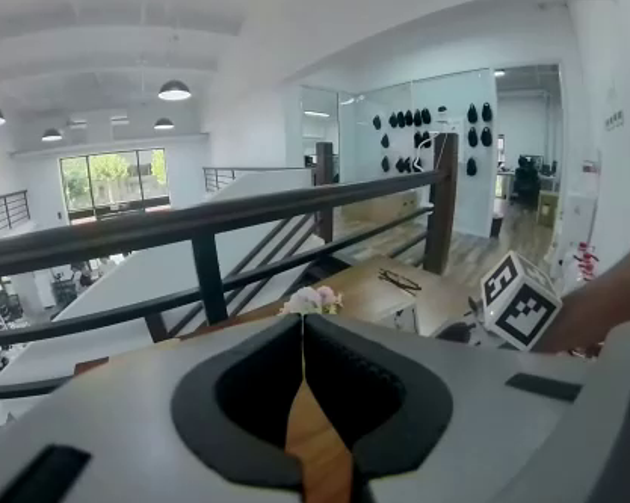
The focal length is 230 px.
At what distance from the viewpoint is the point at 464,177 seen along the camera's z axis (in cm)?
291.2

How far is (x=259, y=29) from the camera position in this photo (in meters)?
2.398

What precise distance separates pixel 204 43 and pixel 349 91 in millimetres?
3048

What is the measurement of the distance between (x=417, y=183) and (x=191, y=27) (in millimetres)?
4305

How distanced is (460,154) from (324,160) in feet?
6.933

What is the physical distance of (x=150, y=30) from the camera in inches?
82.81

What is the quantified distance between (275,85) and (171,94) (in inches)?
65.10

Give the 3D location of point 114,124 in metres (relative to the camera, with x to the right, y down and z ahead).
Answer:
(-4.758, -2.781, 3.666)

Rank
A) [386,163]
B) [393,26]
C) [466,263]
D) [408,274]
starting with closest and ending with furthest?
[408,274]
[393,26]
[466,263]
[386,163]

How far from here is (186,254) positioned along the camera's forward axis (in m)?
1.862

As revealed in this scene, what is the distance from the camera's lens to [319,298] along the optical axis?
564 mm

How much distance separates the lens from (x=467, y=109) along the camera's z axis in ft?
8.188

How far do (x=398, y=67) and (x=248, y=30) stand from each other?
2.573 m

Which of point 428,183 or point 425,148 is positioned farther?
point 425,148

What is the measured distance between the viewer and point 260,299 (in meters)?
2.363

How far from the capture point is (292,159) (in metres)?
3.361

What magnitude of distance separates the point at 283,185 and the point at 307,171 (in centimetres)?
36.1

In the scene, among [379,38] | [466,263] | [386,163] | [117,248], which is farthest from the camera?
[386,163]

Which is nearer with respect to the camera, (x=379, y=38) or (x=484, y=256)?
(x=379, y=38)

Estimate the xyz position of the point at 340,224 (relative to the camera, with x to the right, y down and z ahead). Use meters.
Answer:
(0.446, -0.462, 3.920)

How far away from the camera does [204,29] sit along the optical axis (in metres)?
2.428

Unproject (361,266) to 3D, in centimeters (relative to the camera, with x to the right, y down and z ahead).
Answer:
(16.8, 5.6, 82.7)
